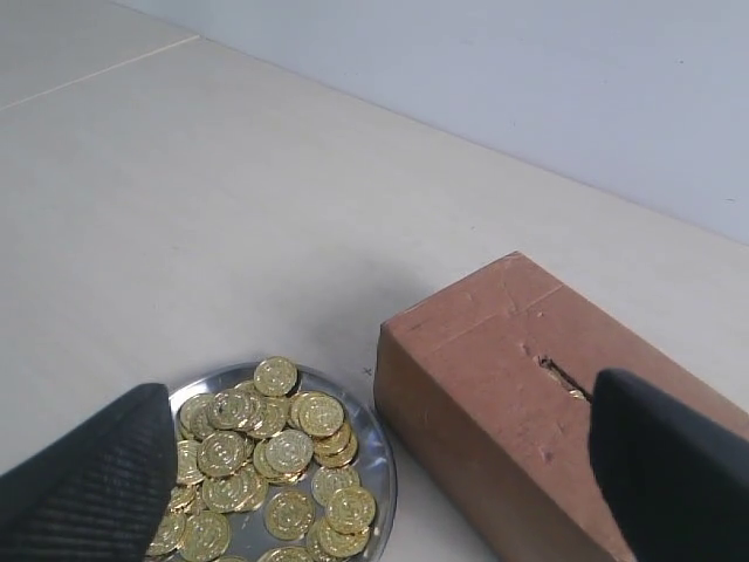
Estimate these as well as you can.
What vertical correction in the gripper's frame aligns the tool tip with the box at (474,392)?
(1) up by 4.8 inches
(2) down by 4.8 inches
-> (2) down by 4.8 inches
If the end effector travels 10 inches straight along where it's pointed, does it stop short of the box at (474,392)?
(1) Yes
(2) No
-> (2) No
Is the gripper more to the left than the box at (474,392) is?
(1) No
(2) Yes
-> (2) Yes
